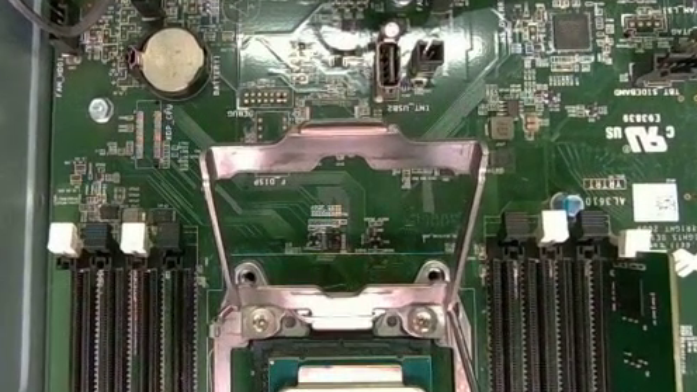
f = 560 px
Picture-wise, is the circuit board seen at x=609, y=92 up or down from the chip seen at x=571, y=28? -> Down
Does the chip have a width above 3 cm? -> No
